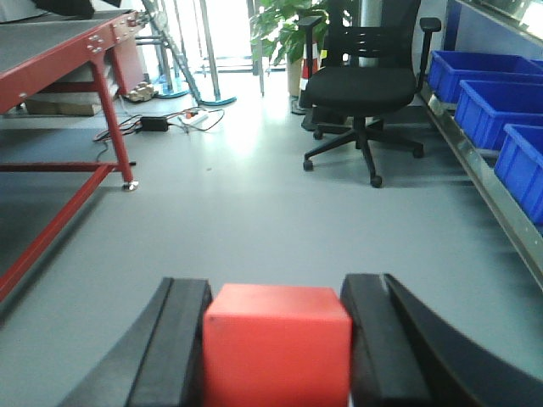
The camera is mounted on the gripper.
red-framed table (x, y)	x=77, y=51
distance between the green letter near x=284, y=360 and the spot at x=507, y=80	not in the image
